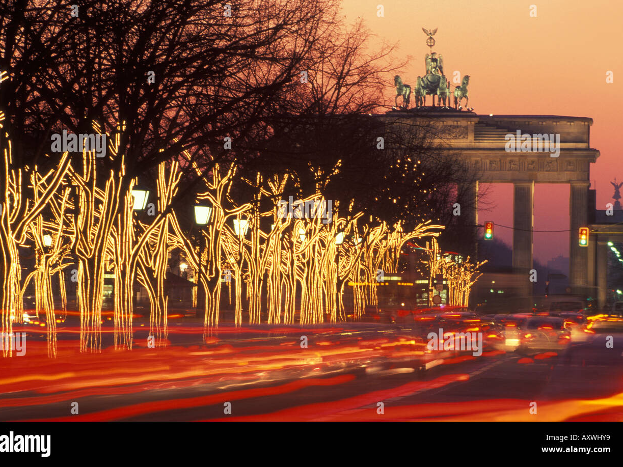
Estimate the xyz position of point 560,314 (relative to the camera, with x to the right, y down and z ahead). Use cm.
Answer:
(1105, 362, 4891)

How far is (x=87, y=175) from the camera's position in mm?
22269

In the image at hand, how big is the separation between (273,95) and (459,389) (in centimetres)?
620

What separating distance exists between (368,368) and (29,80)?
930 centimetres

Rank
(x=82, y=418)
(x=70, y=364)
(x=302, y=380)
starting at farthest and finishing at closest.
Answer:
(x=302, y=380) > (x=70, y=364) > (x=82, y=418)

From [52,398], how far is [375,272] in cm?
3895

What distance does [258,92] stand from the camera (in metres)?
19.5

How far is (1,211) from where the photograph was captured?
1850cm

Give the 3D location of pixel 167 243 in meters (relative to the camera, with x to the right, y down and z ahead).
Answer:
(-5.03, 0.34, 38.56)

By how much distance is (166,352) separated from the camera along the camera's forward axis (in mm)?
20562

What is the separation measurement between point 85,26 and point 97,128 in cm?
586

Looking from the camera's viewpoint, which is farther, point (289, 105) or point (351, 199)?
point (351, 199)

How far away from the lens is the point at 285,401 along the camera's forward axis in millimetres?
15810

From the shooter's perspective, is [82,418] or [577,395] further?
[577,395]

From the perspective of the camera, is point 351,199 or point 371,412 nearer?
point 371,412

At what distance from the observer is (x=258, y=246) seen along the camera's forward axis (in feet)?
121

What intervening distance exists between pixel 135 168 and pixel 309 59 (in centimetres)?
422

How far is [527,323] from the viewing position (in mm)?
39518

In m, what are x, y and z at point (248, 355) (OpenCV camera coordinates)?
(-1.29, 2.48, 22.43)

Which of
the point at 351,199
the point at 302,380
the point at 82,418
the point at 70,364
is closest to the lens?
the point at 82,418

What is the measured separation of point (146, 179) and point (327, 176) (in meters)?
6.58

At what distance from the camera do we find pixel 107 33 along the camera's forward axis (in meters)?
17.8

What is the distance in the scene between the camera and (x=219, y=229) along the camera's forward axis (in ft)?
106
